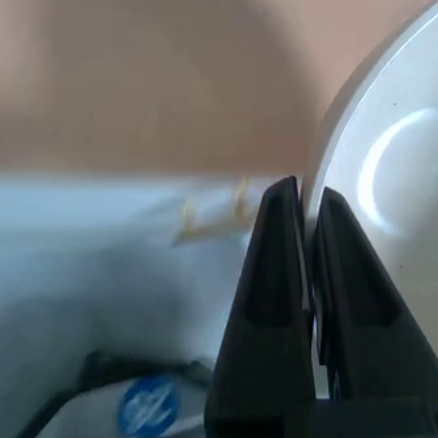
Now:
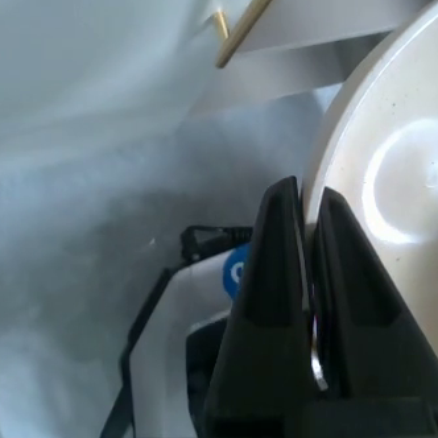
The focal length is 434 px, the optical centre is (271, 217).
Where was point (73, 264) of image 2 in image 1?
out of view
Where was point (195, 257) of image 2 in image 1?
[95, 383]
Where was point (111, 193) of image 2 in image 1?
[19, 295]
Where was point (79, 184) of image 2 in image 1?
out of view
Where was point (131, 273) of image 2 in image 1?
[14, 387]
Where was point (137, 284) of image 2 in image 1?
[18, 400]
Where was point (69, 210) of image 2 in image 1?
out of view
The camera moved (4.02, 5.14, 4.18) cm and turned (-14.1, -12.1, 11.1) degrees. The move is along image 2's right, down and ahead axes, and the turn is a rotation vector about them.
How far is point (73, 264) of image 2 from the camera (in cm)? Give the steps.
In image 1: out of view, so can't triangulate
Depth ~ 77.7 cm
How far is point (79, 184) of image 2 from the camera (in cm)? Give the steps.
In image 1: out of view, so can't triangulate
Depth ~ 77.1 cm
